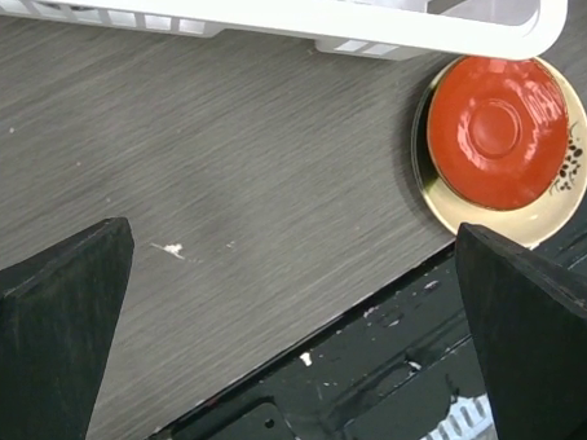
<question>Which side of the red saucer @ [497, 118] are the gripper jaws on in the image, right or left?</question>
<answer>left</answer>
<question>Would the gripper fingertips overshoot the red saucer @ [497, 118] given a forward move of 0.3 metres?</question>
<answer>yes</answer>
